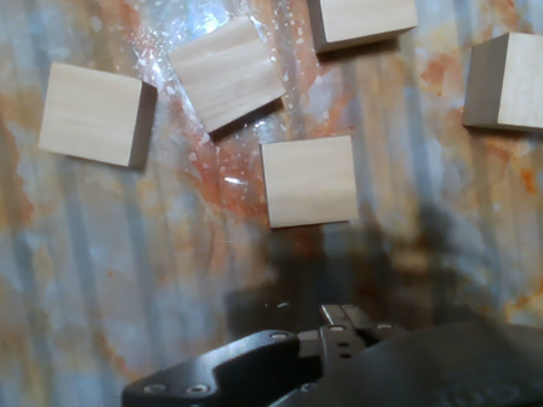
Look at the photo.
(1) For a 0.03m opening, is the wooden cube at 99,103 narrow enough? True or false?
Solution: False.
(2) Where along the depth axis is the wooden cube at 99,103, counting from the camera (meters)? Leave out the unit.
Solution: 0.362
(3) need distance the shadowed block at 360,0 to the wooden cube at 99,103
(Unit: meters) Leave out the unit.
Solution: 0.183
